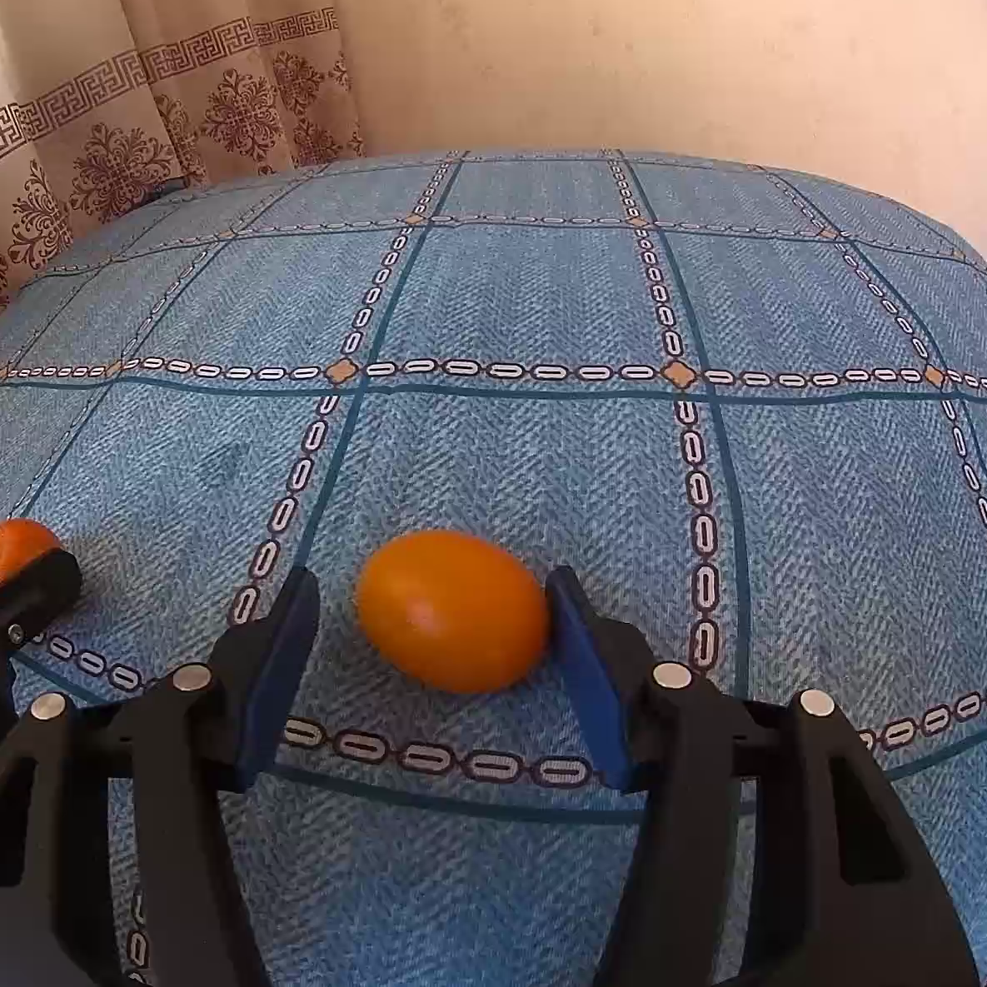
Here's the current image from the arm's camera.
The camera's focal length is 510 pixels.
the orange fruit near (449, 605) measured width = 4.4 centimeters
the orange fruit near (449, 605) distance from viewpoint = 10.0 centimeters
